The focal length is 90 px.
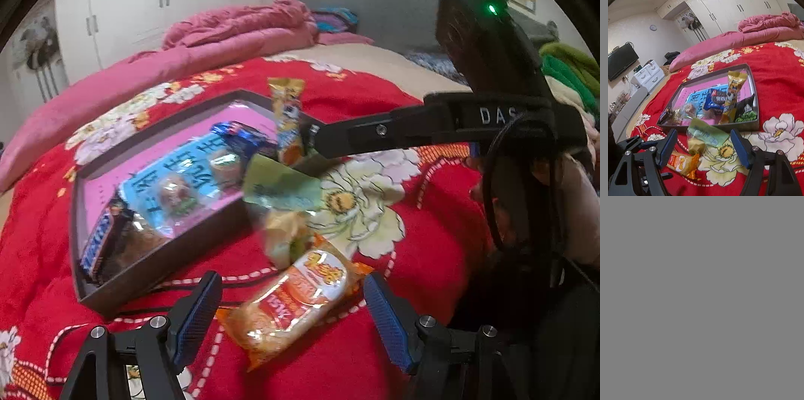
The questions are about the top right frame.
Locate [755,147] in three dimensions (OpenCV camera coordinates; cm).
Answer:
(4.8, 4.6, 6.9)

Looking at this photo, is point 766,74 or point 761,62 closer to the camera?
point 766,74

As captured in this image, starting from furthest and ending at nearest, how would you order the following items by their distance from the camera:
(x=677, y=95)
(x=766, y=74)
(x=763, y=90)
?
(x=677, y=95) → (x=766, y=74) → (x=763, y=90)

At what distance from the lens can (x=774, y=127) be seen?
0.122 meters

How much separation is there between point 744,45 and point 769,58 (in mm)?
349

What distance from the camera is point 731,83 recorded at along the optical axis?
0.535 feet

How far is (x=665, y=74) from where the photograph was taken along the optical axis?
1715mm

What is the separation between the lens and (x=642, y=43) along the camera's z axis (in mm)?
1546

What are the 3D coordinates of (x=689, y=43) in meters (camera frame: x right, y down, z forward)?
(-0.623, -2.136, 3.099)

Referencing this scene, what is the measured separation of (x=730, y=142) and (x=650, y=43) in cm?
261.1

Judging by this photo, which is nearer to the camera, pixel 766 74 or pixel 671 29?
pixel 766 74

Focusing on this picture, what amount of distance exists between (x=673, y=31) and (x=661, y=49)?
3.517ft

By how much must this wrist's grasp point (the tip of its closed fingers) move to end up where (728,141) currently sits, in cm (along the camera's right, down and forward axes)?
(4.4, 3.5, 3.2)

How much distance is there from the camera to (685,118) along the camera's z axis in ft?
0.784

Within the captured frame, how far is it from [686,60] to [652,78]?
1088 mm

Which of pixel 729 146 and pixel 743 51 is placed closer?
pixel 729 146

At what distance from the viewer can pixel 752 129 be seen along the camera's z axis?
0.151 m

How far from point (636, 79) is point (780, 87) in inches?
67.51

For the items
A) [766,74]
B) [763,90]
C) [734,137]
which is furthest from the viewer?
[766,74]

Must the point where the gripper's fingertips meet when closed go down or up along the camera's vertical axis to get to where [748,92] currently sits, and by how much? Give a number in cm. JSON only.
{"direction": "up", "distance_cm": 6.2}

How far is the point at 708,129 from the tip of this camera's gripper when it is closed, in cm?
5.2

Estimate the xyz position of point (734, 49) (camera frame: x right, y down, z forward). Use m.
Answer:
(0.171, -0.292, 0.481)

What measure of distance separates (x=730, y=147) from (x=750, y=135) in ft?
0.139

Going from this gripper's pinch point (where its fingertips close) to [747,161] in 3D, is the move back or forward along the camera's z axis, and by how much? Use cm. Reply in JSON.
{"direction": "back", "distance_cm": 6.7}

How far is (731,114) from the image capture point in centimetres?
16.8

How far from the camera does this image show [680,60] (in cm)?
79.9

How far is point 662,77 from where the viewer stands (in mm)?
1647
